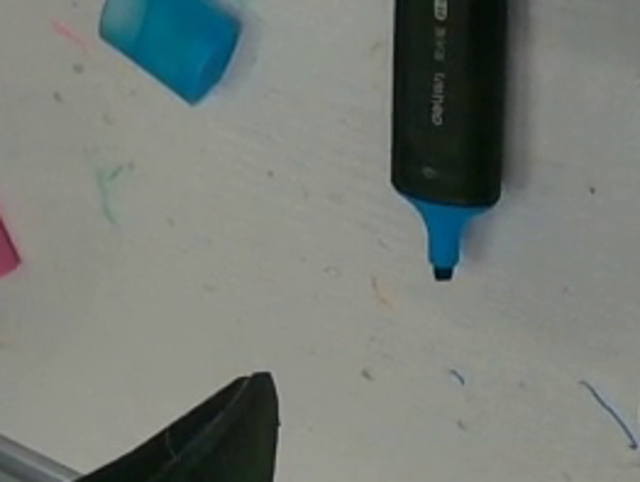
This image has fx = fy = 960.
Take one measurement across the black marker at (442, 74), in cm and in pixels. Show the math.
Real size ≈ 2.5 cm
Edges: (393, 73), (503, 76)
Apparent size = √((503 − 393)² + (76 − 73)²) = 110 px
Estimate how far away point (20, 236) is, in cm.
32.9
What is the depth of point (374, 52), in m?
0.234
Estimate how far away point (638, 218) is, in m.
0.225
